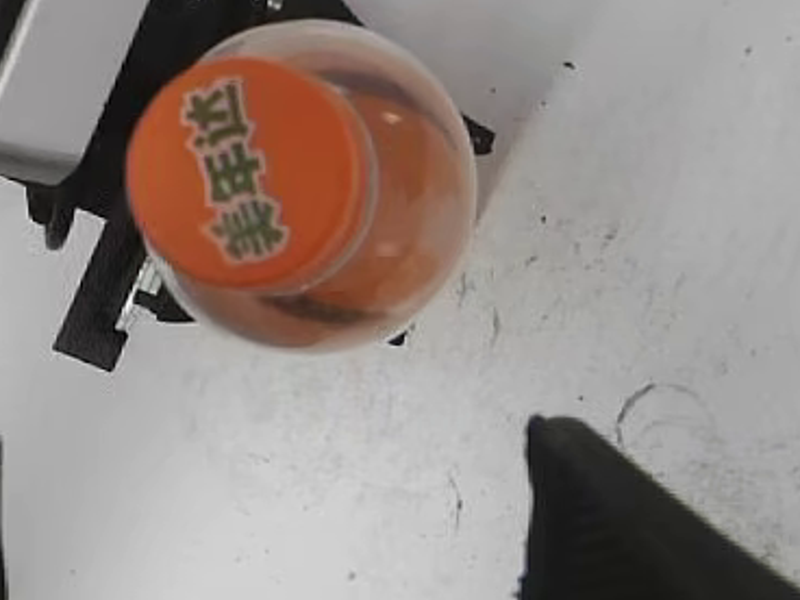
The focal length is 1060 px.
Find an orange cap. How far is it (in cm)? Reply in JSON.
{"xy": [248, 179], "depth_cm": 13.2}
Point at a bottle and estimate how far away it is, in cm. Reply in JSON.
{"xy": [301, 175], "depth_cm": 13.2}
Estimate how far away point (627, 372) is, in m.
0.35
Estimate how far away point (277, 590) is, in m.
0.38
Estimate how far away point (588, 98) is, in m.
0.35
